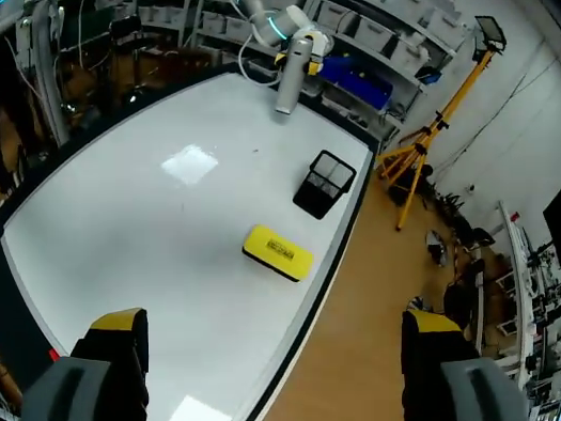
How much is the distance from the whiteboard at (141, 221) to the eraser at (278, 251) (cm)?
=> about 23.6cm
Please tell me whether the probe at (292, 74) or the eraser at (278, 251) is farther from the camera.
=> the probe
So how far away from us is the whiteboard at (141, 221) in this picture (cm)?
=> about 32.8cm
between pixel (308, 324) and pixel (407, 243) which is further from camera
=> pixel (407, 243)
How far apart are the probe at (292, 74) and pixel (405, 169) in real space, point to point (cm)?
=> about 177.6cm
